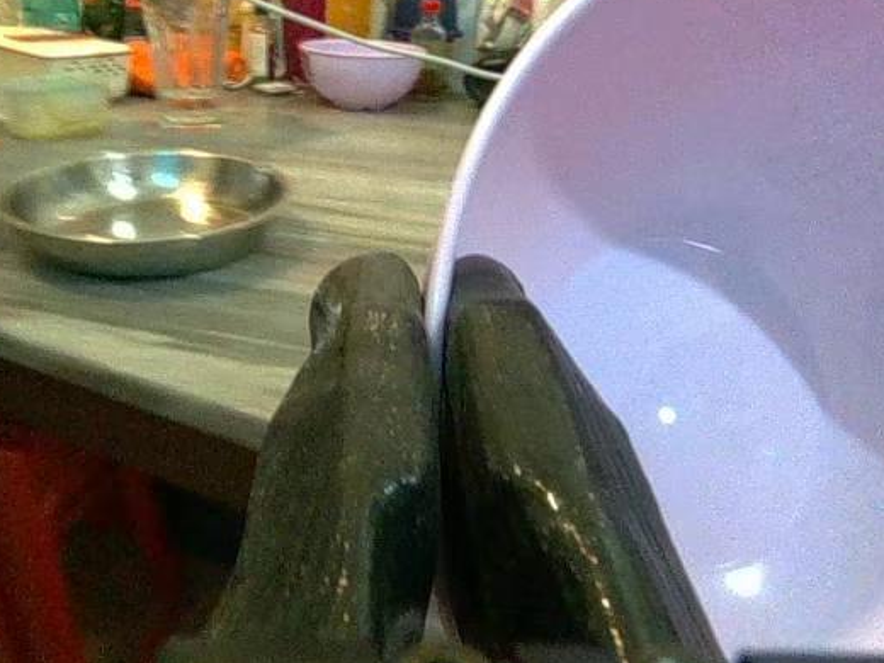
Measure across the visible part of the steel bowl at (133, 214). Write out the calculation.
Physical size ≈ 13.9 cm
Edges: (8, 221), (278, 206)
Size in pixels = √((278 - 8)² + (221 - 206)²) = 270 px
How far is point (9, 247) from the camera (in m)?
0.387
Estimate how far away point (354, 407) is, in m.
0.062
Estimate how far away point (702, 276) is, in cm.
13.4
